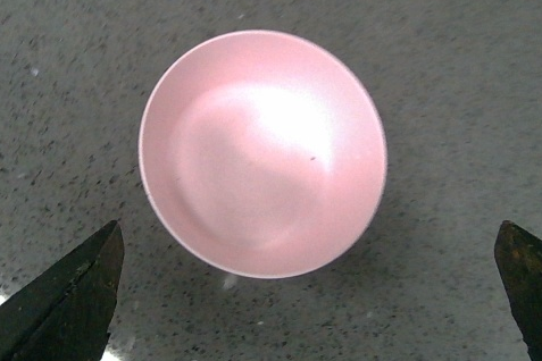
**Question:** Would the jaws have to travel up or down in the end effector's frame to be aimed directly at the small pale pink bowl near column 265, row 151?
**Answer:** down

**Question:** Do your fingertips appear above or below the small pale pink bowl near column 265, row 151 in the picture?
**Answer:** below

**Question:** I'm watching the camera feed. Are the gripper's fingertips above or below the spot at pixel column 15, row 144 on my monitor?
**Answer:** below

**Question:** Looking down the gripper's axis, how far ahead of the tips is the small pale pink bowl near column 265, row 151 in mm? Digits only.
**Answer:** 147

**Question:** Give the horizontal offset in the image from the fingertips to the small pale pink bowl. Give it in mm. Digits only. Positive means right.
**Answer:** -8

